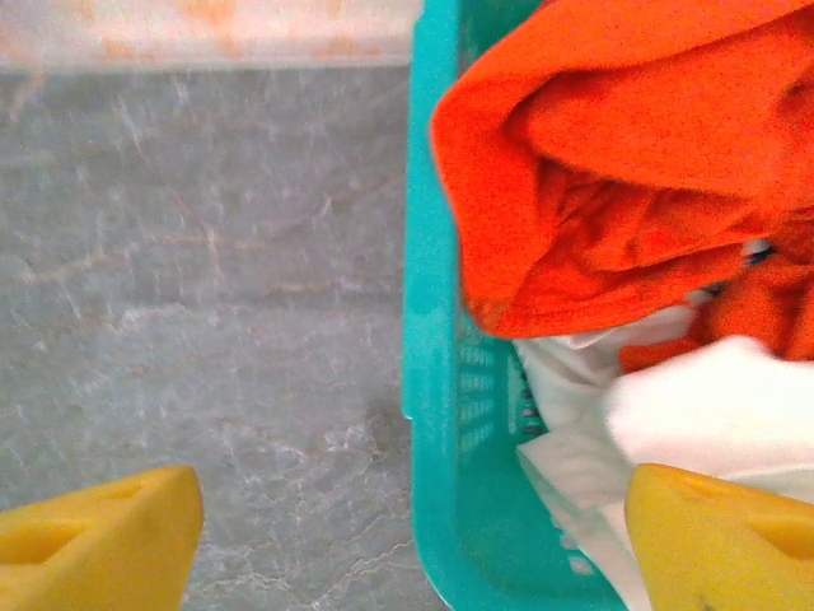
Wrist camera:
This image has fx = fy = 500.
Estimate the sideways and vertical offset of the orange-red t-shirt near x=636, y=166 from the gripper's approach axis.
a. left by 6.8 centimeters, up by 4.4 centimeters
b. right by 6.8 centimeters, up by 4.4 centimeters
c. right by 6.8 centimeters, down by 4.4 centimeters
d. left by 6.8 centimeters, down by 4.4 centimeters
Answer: b. right by 6.8 centimeters, up by 4.4 centimeters
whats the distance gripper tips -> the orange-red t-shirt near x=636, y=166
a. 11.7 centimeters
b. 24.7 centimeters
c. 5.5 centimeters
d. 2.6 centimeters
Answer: a. 11.7 centimeters
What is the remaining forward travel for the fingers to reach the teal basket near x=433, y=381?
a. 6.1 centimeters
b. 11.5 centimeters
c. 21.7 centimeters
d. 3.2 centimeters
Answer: a. 6.1 centimeters
